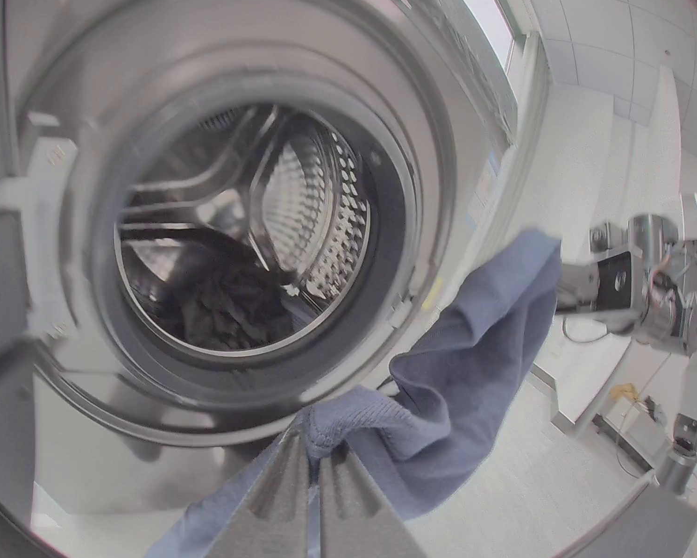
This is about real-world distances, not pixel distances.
Q1. Measure the straight-line distance from pixel (164, 169) to pixel (399, 131). Roughly is fine. Answer in a sentence.
A1. The vector from pixel (164, 169) to pixel (399, 131) has a length of 349 mm.

Q2. In this picture, how far from the camera is pixel (140, 157)? Roughly is fine. Answer in a sentence.
A2. The z-distance from the camera to pixel (140, 157) is 99 mm.

Q3. Which is further into the scene, pixel (244, 92) or pixel (432, 249)? Answer in a sentence.
A3. Looking at pixel (244, 92) and pixel (432, 249), the one further back is pixel (432, 249).

Q4. Estimate the camera's range to pixel (164, 169). Roughly is fine. Answer in a sentence.
A4. Relative to the camera, pixel (164, 169) sits at a depth of 302 mm.

Q5. Let me check the distance from pixel (140, 157) to pixel (244, 92). Roughly is fine. Answer in a sentence.
A5. From pixel (140, 157) to pixel (244, 92) it is 72 mm.

Q6. In terms of depth, which comes first from the camera: pixel (383, 290) or pixel (399, 131)? Answer in a sentence.
A6. Comparing how far pixel (383, 290) and pixel (399, 131) are from the camera, the nearer is pixel (399, 131).

